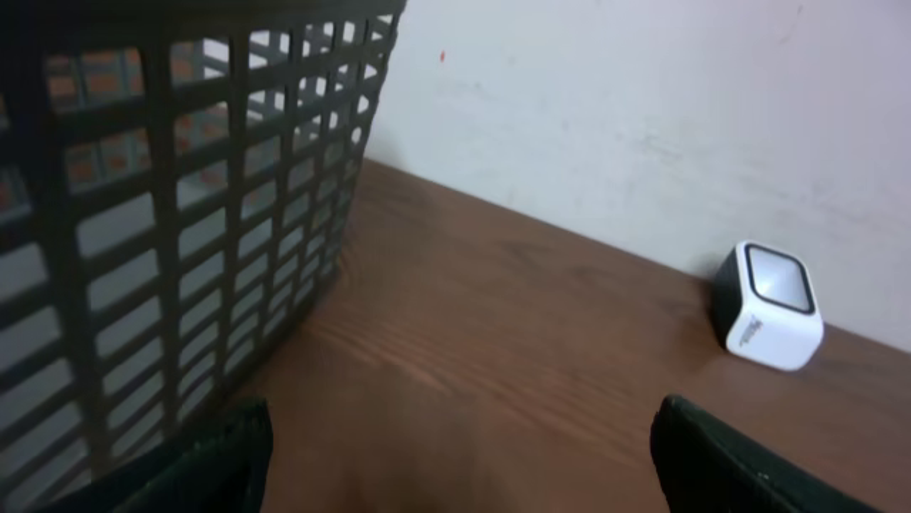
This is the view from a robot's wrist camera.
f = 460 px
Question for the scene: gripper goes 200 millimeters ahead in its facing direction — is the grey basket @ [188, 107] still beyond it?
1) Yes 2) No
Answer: 2)
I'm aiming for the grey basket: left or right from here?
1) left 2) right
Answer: 1)
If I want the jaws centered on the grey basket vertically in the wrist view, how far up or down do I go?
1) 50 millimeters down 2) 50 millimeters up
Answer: 2)
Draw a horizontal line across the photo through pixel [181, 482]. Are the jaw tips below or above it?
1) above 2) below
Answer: 1)
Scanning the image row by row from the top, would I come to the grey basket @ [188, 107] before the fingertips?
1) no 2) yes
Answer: 2)
